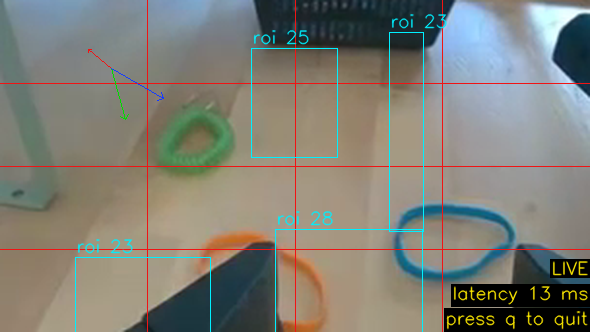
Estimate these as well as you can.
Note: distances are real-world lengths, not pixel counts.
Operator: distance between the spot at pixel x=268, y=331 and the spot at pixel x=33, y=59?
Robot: 40.4 centimeters
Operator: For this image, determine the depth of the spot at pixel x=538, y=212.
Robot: 34.7 centimeters
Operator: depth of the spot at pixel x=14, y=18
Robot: 48.7 centimeters
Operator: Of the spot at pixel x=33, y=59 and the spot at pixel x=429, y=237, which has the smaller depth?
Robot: the spot at pixel x=429, y=237
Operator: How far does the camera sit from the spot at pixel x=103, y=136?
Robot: 38.4 centimeters
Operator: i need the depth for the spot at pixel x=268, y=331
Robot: 9.6 centimeters
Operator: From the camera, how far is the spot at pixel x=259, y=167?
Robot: 36.9 centimeters
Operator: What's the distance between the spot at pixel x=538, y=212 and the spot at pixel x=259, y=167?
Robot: 16.2 centimeters
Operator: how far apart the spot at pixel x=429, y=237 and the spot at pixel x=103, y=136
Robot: 20.1 centimeters
